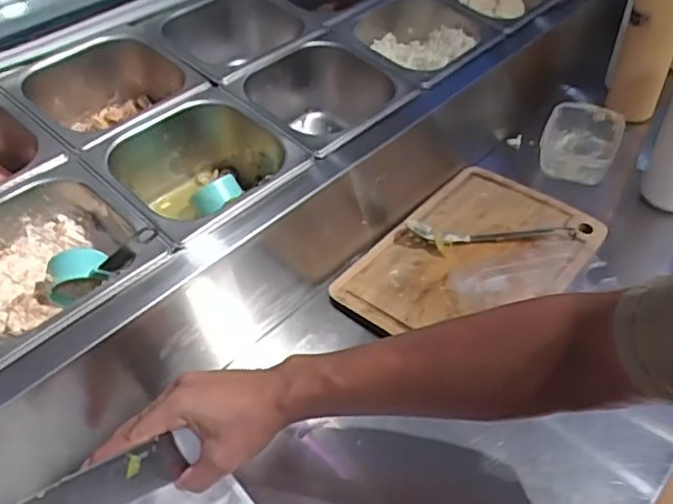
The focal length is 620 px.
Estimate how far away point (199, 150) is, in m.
0.59
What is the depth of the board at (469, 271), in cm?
71.4
